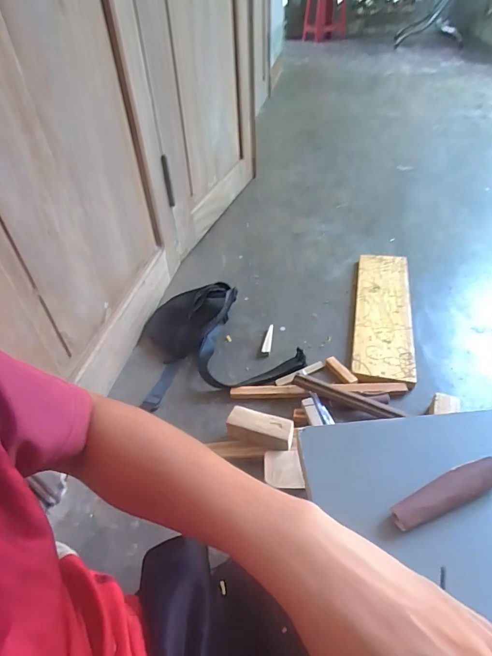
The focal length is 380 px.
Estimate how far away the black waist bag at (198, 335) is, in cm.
79.5
